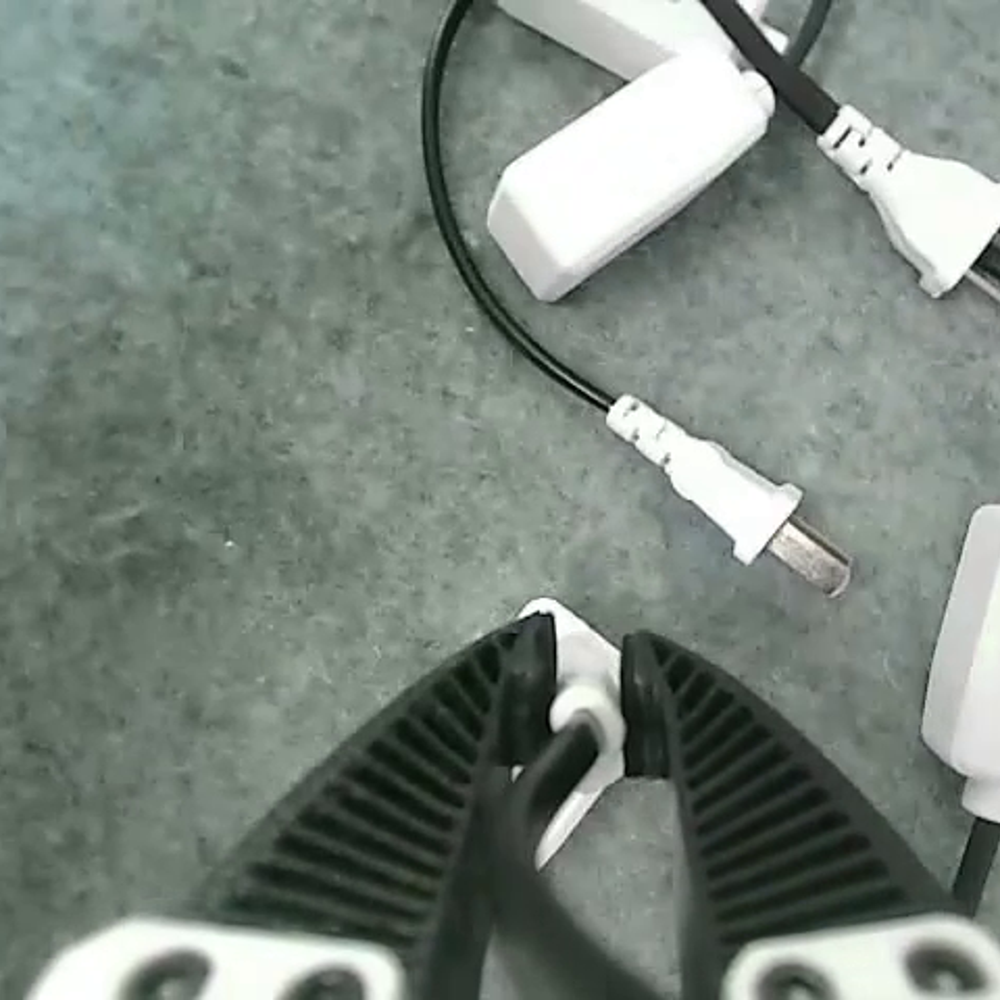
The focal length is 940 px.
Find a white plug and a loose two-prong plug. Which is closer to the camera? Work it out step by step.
White plug: pixel (567, 713), depth ~ 12.3 cm
Loose two-prong plug: pixel (738, 503), depth ~ 17.0 cm
Comparison: 12.3 < 17.0
Closer: white plug
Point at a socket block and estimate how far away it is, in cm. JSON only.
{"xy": [630, 165], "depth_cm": 15.9}
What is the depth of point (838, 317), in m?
0.195
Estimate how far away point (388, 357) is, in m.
0.186
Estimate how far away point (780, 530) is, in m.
0.170
